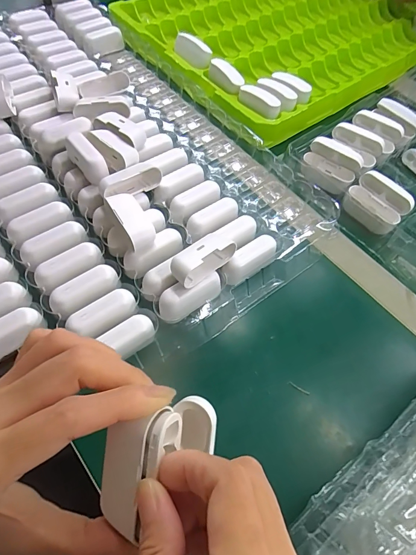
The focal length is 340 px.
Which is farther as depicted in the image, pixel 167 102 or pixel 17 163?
pixel 167 102

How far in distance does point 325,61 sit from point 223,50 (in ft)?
0.55

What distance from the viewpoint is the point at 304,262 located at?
356 millimetres

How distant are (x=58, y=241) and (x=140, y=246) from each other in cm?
8.1

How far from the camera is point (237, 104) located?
0.47 m

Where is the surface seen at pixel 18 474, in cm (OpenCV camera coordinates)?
(-7.8, 8.1, 14.2)

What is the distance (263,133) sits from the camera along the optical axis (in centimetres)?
45.4

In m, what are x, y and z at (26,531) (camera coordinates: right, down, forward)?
(-0.082, 0.115, 0.155)

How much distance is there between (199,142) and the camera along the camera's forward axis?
17.62 inches

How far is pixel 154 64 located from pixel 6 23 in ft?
0.75

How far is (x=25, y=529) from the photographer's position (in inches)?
6.12

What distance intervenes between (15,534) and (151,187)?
0.984 ft

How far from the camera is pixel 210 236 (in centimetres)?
32.2

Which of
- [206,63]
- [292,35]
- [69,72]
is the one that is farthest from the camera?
[292,35]

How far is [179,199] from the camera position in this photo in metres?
0.36

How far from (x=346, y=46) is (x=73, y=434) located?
0.66 metres

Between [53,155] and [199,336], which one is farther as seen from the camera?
[53,155]

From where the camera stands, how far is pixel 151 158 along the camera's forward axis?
39.1 centimetres

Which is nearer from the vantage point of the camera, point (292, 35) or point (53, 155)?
point (53, 155)

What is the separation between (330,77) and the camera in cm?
54.2

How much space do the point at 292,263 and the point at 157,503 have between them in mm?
250

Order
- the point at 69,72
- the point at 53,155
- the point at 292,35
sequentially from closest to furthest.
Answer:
the point at 53,155 < the point at 69,72 < the point at 292,35

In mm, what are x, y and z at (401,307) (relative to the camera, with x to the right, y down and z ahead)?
(207, 33, 368)
